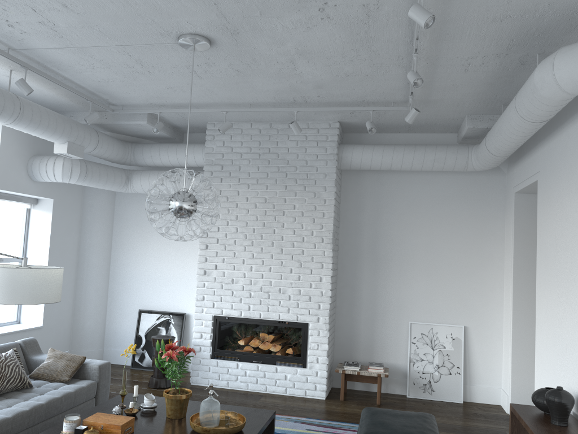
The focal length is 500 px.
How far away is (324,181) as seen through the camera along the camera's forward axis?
19.3 feet

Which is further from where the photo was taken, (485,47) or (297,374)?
(297,374)

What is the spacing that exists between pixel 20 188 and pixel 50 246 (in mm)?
882

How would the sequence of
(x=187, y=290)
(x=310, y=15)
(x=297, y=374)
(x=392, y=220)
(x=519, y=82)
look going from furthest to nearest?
(x=187, y=290), (x=392, y=220), (x=297, y=374), (x=519, y=82), (x=310, y=15)

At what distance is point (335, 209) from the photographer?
585 cm

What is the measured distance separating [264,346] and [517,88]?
3818mm

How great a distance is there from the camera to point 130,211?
7.04 meters

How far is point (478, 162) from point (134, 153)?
168 inches

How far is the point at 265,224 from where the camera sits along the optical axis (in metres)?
6.00

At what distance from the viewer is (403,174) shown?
6.30 m

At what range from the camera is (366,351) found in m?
6.21

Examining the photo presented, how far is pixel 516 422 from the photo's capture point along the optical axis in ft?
11.9

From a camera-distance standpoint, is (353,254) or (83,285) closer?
(353,254)

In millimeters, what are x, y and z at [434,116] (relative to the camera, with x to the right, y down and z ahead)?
(1616, -1109, 5543)

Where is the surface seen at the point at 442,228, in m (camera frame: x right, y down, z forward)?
(1.88, 0.14, 6.15)

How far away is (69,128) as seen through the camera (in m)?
5.37

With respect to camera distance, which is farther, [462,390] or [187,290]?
[187,290]

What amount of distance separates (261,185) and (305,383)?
238cm

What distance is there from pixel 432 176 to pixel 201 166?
293cm

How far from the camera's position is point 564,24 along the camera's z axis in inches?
130

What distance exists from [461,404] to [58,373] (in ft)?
14.2

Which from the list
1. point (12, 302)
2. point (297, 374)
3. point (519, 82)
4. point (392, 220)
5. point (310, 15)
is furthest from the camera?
point (392, 220)

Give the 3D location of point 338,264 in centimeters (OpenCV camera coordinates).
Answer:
(63, 60, 637)
